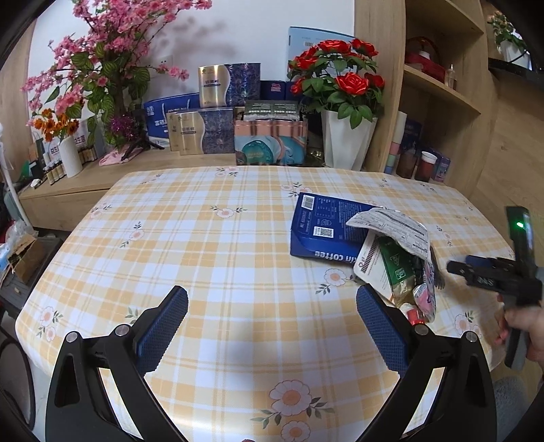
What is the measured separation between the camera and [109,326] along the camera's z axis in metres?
0.18

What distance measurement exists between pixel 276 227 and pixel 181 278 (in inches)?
6.72

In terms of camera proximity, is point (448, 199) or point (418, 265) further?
point (448, 199)

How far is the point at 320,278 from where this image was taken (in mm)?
265

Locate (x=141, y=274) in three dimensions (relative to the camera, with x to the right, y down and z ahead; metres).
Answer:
(-0.183, 0.068, 0.251)

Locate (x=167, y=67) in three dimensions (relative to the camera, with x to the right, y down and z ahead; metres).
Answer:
(-0.406, -0.626, 0.575)

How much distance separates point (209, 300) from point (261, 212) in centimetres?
19.2

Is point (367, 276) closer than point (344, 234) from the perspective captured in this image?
Yes

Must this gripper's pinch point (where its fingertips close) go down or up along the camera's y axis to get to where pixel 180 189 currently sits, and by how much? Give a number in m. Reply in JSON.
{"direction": "up", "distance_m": 0.116}

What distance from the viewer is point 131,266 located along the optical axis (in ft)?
0.85

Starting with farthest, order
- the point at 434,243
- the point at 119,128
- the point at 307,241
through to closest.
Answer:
the point at 119,128 → the point at 434,243 → the point at 307,241

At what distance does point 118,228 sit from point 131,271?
0.13 meters

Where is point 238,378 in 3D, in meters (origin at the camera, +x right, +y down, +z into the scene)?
(-0.031, 0.147, 0.162)

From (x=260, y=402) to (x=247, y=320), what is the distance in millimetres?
95

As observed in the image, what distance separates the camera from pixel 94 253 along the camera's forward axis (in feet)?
0.88

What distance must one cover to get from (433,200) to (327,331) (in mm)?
524

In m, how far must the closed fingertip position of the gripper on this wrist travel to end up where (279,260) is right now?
0.16

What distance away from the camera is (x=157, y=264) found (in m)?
0.27

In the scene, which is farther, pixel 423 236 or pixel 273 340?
pixel 423 236

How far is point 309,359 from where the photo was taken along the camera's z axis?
0.591ft

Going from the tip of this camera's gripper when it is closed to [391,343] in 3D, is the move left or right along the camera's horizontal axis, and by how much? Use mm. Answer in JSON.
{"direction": "right", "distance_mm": 50}

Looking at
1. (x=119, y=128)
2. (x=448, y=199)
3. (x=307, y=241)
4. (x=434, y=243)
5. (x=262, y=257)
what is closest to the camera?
(x=307, y=241)

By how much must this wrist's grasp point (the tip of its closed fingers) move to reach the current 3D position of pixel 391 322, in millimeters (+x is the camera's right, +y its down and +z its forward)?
(51, 6, -60)

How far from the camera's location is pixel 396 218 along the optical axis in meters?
0.27

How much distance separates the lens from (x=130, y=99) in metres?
0.68

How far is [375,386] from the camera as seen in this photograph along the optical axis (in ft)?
0.48

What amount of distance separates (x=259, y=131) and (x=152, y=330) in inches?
20.83
